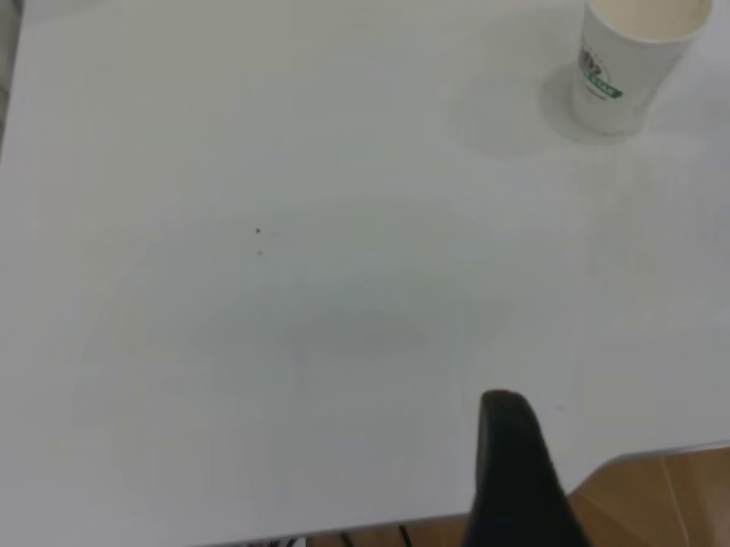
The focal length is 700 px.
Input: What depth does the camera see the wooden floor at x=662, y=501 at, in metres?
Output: 1.243
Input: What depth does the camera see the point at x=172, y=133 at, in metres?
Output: 0.599
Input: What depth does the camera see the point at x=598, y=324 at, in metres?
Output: 0.507
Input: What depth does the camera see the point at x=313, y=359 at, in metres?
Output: 0.505
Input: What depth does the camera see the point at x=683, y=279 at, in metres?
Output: 0.519
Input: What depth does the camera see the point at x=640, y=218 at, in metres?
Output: 0.543
